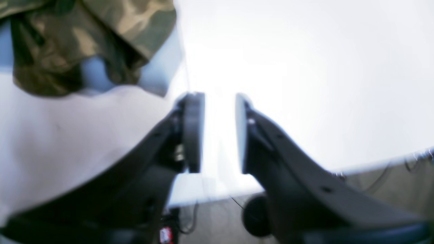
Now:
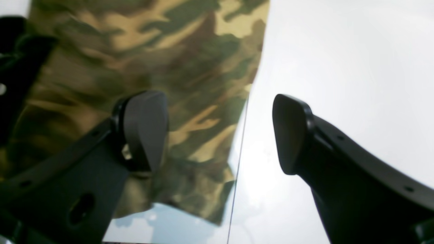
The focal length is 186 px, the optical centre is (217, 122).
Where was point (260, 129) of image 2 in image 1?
[212, 64]
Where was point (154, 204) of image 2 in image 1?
hidden
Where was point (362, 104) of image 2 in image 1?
[313, 15]
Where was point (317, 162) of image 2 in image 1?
on the gripper
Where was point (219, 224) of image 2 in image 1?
[197, 172]
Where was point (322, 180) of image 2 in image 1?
on the gripper
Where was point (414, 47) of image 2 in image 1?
out of view
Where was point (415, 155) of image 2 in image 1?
[385, 54]
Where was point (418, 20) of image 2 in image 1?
out of view
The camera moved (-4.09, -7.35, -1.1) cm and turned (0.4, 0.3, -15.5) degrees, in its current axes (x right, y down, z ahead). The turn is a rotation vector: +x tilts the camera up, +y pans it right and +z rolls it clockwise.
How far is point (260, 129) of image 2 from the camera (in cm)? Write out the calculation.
In image 1: (212, 64)
Lens distortion: small
Without the rotation = (212, 64) rotated by (-0.4, -0.3, 15.5) degrees = (227, 66)
Shift in y = 66 − 129 = -63 px
Pixels from centre = 66 − 122 = -56 px
Depth = (focal length × move down − pixels from centre × move ahead) ÷ shift = (186 × (-7.35) − (-56) × (-1.1)) ÷ (-63) = (-1367.1 − 61.6) ÷ (-63) = -1428.7 ÷ (-63) = 22.7 cm
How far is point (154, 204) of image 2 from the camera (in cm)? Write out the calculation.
In image 1: hidden, so can't triangulate
Estimated depth ≈ 21.3 cm
